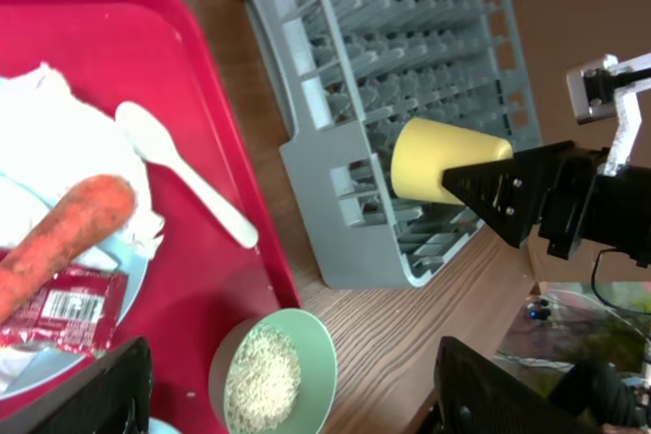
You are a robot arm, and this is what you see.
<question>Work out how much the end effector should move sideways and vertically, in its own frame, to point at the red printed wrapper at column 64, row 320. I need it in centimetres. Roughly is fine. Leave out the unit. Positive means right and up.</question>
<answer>[-14, -9]</answer>
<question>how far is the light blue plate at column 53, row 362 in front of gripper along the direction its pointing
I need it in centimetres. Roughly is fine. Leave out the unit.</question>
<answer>10</answer>
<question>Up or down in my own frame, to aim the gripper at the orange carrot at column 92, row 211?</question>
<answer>down</answer>
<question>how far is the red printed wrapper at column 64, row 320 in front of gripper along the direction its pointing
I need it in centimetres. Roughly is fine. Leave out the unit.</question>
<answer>12</answer>
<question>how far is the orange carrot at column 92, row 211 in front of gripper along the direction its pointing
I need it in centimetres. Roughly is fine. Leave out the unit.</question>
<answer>14</answer>
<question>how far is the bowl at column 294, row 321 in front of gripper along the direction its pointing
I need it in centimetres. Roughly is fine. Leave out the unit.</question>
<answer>20</answer>
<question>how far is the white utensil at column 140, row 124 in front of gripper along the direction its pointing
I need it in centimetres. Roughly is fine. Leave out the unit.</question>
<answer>22</answer>
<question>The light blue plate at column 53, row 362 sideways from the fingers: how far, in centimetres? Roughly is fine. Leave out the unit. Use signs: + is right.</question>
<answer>-15</answer>
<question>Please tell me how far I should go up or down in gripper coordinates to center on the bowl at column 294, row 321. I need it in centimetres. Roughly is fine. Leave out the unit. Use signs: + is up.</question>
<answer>-16</answer>
